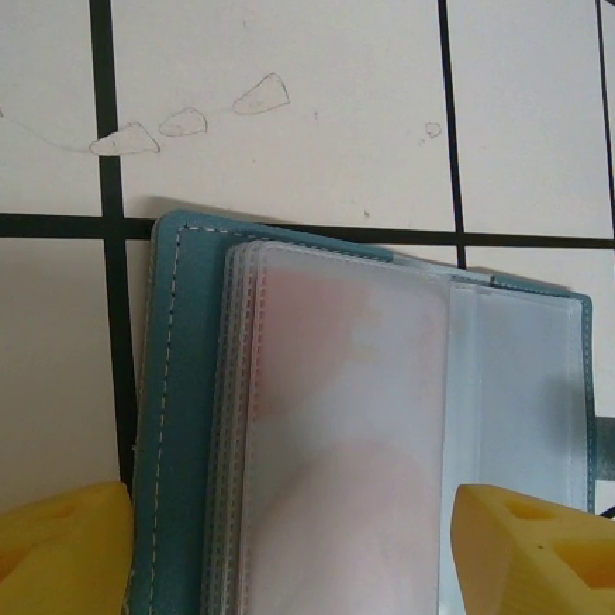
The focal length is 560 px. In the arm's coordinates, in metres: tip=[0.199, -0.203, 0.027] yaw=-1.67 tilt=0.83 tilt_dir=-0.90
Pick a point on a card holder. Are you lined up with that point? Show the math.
Card holder: pixel (187, 391)
Spot straight below the gripper: (256, 499)
Error right in the picture ≈ -0.011 m
Error up in the picture ≈ 0.019 m
Picture right, in the arm's axes = (cos(yaw), sin(yaw)) = (cos(-1.67), sin(-1.67)) = (-0.099, -0.995)
Picture up, in the arm's axes = (-sin(yaw), cos(yaw)) = (0.995, -0.099)
Move = error right * picture right + error up * picture up = -0.011 * (-0.099, -0.995) + 0.019 * (0.995, -0.099) = (0.020, 0.009) m
Goal = tip + move = (0.199, -0.203) + (0.020, 0.009) = (0.219, -0.194) m
Distance to move = sqrt(0.020^2 + 0.009^2) = 0.022 m
Lined up (within 0.02 m)? 0.022 >= 0.02, so no
